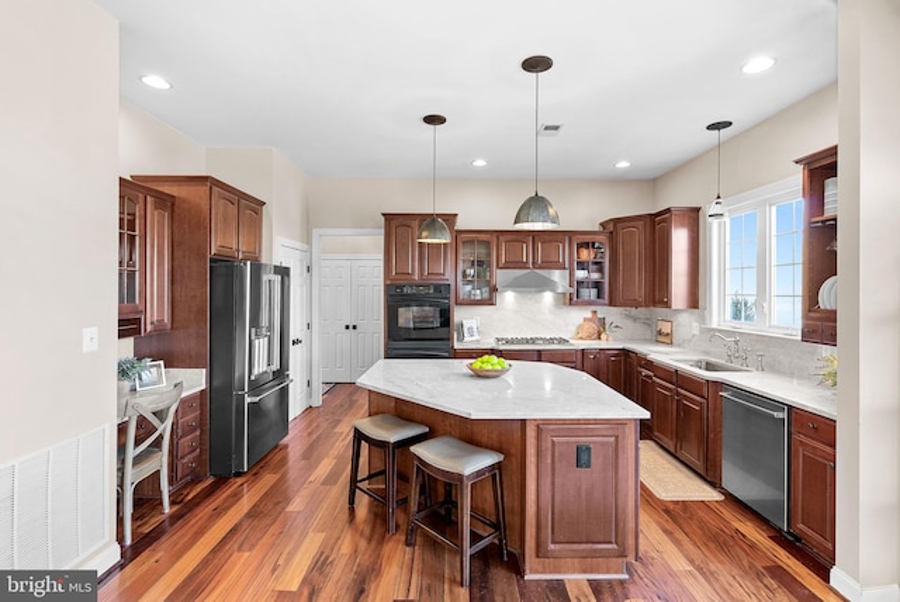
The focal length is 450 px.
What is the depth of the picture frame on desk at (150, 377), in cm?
314.5
